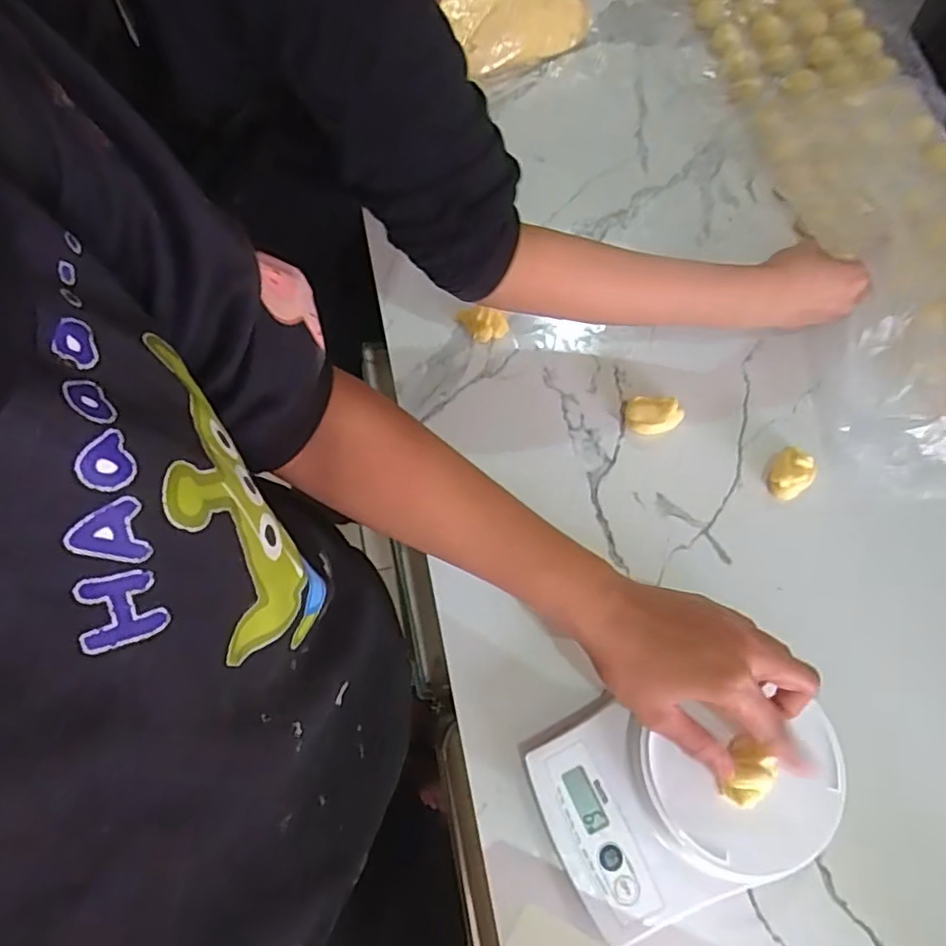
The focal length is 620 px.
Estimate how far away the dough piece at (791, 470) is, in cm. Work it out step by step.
Opposite edges: (789, 446), (789, 501)
Real size ≈ 4.3 cm
Size in pixels = 501 − 446 = 55 px
Distance = focal length × real size ÷ size in pixels = 620 × 4.3 ÷ 55 = 48.5 cm
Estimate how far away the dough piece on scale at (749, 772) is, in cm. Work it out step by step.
Opposite edges: (744, 735), (744, 808)
Real size ≈ 4.4 cm
Size in pixels = 808 − 735 = 73 px
Distance = focal length × real size ÷ size in pixels = 620 × 4.4 ÷ 73 = 37.4 cm
